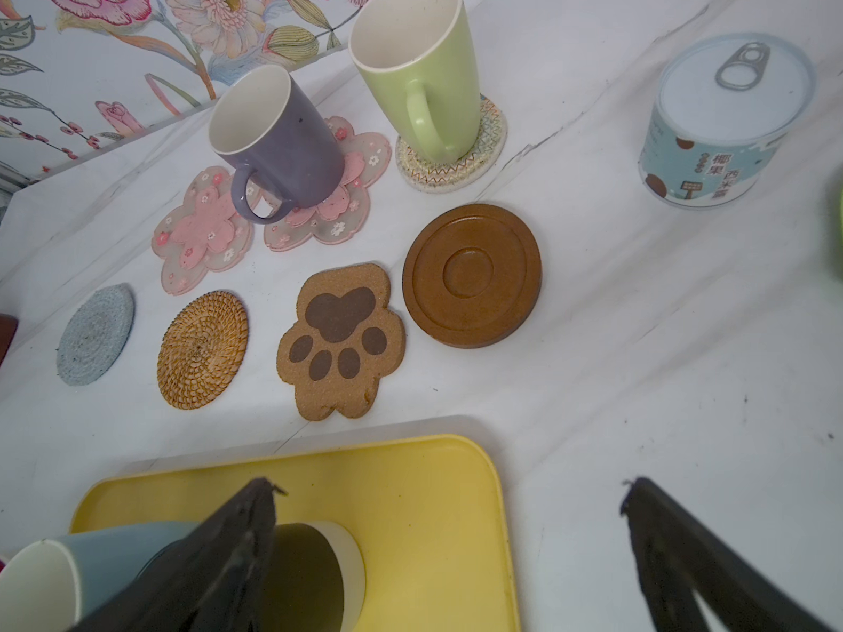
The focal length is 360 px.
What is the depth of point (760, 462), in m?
0.193
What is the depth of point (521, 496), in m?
0.224
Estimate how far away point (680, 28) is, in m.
0.295
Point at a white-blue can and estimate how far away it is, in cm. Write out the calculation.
Position in the image: (723, 126)
Opposite edges: (661, 77), (775, 153)
Size in the image = sqrt((775 - 661)^2 + (153 - 77)^2) = 137 px
Actual size: about 7.5 cm
Depth = focal length * actual size / size in the image = 360 * 7.5 / 137 = 19.7 cm
